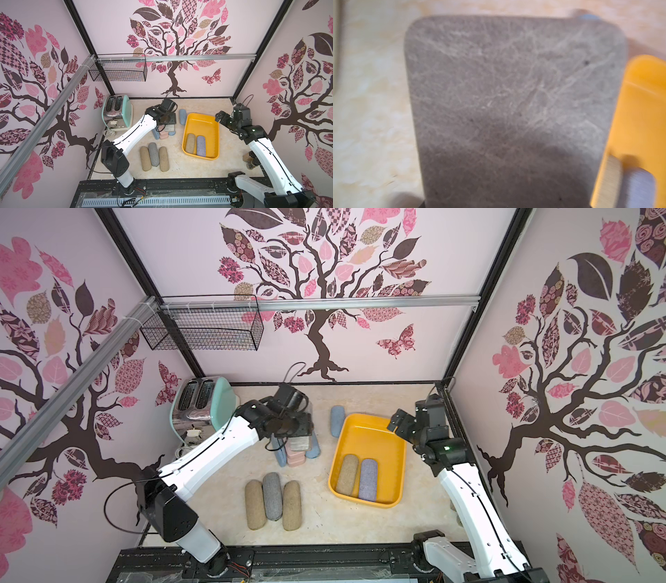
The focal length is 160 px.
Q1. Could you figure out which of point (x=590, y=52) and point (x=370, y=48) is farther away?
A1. point (x=370, y=48)

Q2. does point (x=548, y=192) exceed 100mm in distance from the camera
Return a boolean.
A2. false

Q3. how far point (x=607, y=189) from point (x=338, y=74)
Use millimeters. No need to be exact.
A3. 488mm

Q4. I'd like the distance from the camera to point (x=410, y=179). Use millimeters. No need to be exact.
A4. 257mm

